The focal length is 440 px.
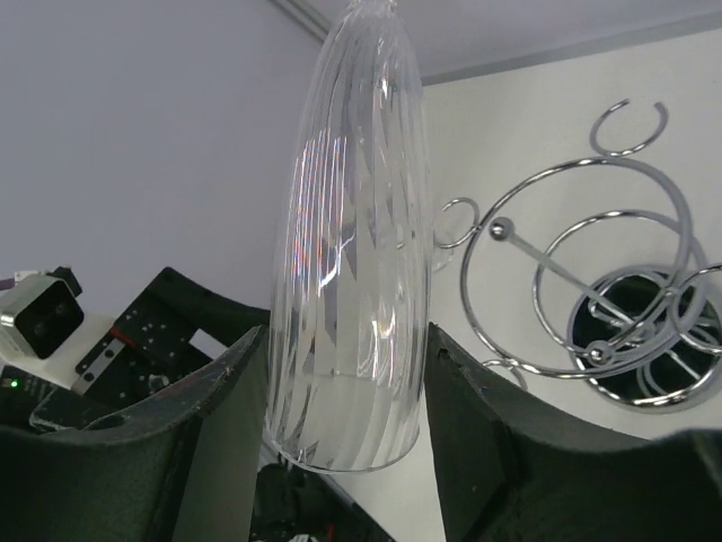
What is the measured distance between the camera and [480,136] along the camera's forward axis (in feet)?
2.29

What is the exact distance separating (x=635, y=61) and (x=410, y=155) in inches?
23.15

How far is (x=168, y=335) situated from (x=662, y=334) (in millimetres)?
438

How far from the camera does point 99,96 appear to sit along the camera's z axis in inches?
26.17

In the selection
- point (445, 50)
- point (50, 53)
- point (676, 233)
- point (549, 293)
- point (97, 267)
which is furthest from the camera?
point (445, 50)

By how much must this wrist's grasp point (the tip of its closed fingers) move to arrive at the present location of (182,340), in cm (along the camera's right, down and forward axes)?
(-12.8, 2.8, 17.6)

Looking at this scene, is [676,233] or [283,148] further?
[283,148]

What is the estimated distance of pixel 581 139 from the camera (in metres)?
0.57

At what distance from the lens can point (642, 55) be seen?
21.38 inches

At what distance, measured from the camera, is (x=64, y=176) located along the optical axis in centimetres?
65.8

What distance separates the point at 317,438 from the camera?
119 millimetres

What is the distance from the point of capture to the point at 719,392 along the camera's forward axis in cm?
38.6

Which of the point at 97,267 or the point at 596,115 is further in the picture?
the point at 97,267

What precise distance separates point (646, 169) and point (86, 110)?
0.77m

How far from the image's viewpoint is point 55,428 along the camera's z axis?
25.2 cm

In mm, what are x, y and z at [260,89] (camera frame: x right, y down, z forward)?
(-185, -339, 807)

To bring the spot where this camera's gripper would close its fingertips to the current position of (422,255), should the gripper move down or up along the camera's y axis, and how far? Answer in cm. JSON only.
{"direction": "up", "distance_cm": 2.6}

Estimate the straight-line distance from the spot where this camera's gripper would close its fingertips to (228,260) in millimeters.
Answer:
728

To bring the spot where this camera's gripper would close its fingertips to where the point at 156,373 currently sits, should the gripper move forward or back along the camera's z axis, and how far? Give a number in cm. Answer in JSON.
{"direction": "forward", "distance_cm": 16.7}

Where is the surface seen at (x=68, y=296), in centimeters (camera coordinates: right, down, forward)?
(-19.7, 1.5, 29.4)

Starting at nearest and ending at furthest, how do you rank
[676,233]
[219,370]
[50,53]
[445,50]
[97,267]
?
[219,370]
[676,233]
[50,53]
[97,267]
[445,50]

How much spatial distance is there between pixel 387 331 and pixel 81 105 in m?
0.73

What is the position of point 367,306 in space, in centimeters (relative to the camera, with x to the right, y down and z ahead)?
(0.2, 0.8, 11.7)

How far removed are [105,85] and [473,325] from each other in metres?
0.65

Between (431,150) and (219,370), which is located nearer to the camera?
(219,370)

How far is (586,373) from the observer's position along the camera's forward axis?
1.504 feet

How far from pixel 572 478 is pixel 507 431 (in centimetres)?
3.4
